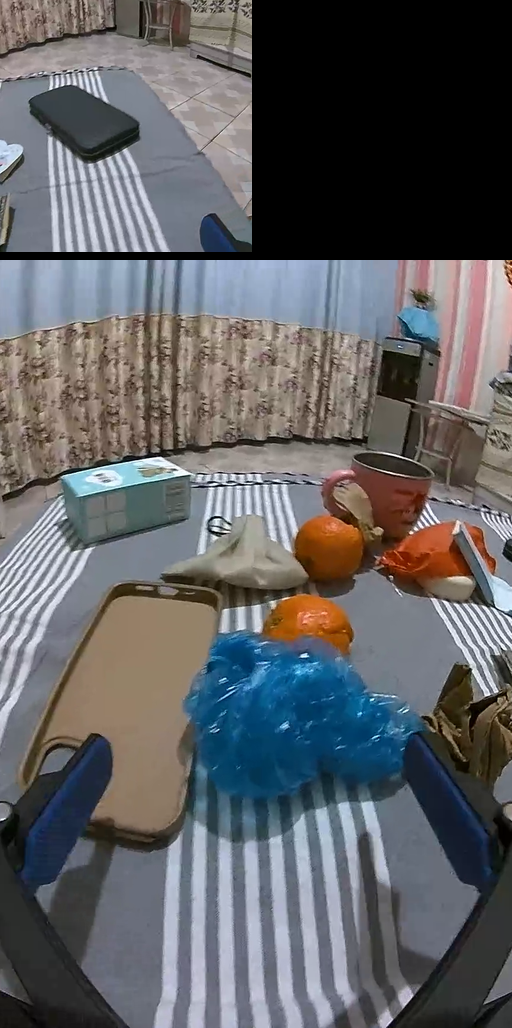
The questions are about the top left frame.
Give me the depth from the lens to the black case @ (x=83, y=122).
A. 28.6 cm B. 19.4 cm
A
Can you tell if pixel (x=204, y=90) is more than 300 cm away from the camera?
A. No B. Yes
A
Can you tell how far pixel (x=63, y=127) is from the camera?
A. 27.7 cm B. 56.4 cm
A
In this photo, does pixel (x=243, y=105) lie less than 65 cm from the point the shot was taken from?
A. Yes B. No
B
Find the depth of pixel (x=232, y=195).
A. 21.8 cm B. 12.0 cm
A
